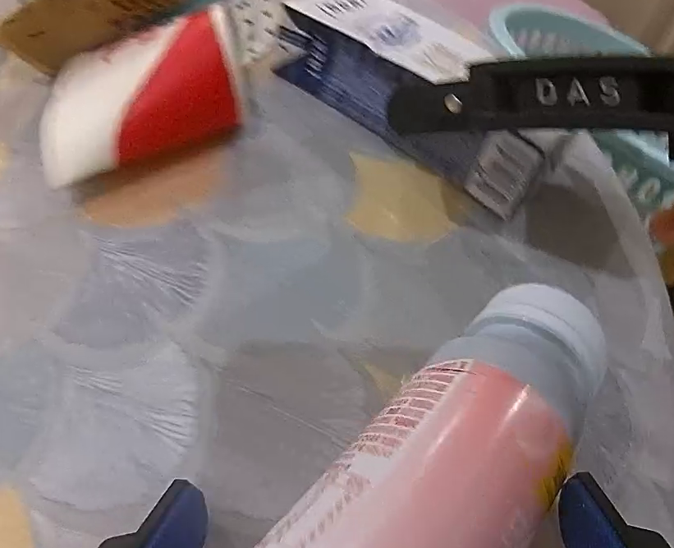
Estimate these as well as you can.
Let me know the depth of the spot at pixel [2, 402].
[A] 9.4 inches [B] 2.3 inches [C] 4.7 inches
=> [C]
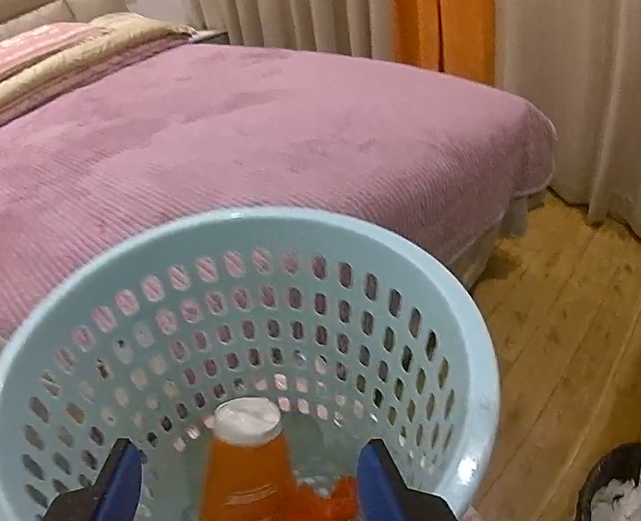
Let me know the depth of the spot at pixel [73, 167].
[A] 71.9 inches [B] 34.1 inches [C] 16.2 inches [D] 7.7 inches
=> [B]
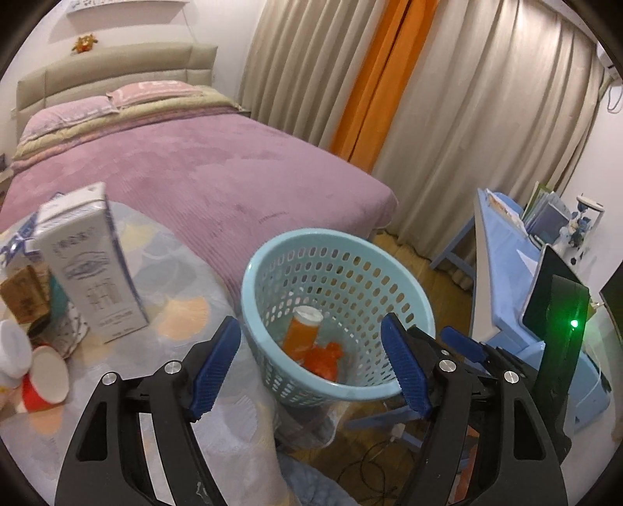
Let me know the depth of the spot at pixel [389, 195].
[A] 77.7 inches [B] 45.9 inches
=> [B]
